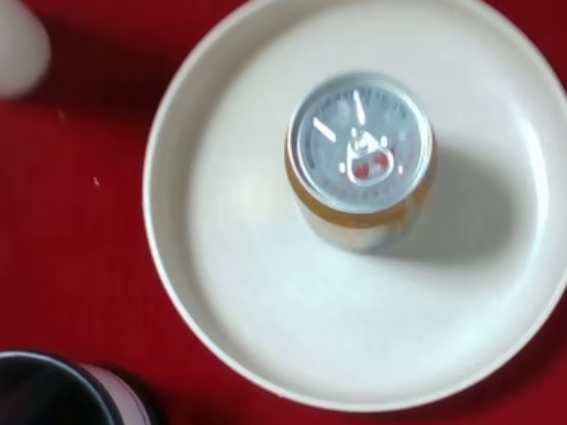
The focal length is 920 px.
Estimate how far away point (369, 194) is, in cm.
37.5
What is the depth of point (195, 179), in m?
0.47
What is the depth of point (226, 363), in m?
0.46
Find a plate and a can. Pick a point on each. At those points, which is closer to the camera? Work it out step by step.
Plate: pixel (330, 327), depth ≈ 45.6 cm
Can: pixel (360, 150), depth ≈ 37.9 cm
Compare the depths: 37.9 < 45.6
Answer: can
